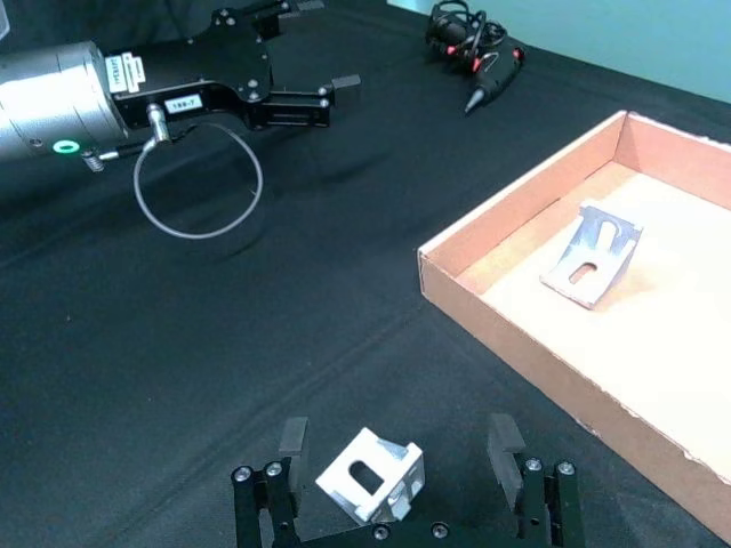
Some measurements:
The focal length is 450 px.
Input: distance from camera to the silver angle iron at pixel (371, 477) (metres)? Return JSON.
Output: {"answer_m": 0.215}
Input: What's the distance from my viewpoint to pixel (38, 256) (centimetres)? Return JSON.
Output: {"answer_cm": 36.5}
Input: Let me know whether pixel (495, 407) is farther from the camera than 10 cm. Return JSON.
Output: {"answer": true}
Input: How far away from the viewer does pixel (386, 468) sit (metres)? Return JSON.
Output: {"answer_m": 0.209}
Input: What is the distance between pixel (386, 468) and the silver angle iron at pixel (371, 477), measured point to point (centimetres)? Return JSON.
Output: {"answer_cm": 1.2}
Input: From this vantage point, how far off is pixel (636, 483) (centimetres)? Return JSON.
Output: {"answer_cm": 20.0}
